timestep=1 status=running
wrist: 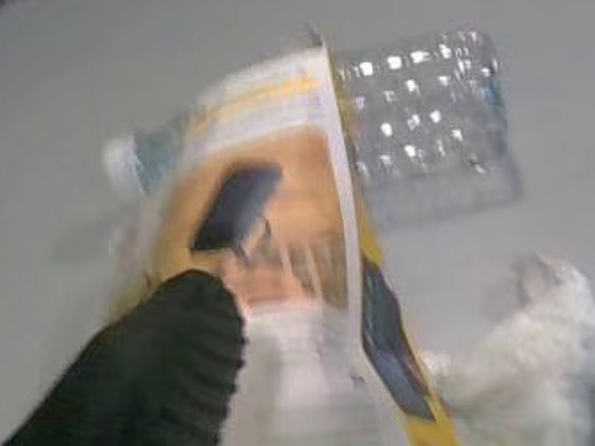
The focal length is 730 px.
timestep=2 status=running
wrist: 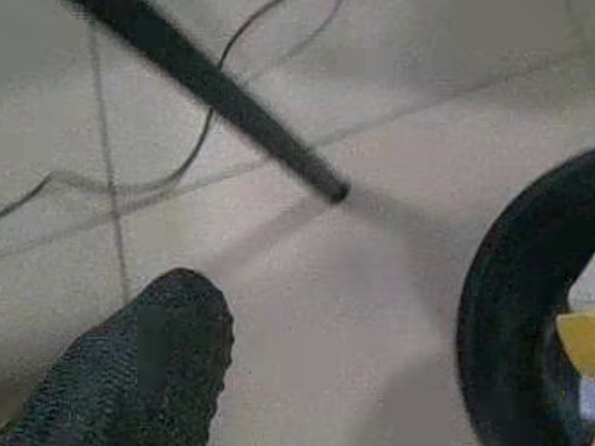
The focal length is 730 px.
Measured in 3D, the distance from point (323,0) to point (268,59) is 3.6 in.
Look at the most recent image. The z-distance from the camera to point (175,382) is 3.2 in.
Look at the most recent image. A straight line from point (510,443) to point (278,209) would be 16.3 in long.
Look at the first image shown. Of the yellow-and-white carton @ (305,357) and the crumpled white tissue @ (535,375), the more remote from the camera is the crumpled white tissue.
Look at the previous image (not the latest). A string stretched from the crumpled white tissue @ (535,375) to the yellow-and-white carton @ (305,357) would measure 2.7 in.
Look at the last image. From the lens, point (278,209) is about 31.1 in away.
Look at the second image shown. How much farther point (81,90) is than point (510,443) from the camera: 19.6 in.
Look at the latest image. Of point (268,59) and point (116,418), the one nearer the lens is point (116,418).
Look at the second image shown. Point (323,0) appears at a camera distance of 33.0 in.
